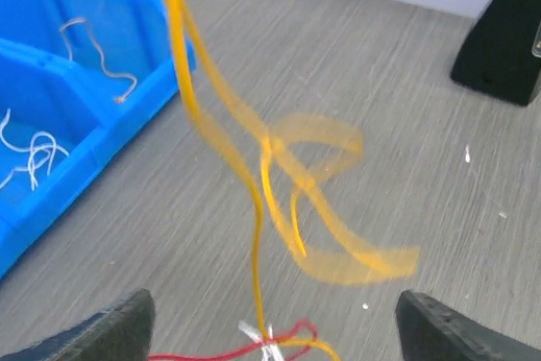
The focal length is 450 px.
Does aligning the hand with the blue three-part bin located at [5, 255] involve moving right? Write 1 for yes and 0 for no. 0
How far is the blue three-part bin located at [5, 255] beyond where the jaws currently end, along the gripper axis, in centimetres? About 18.0 cm
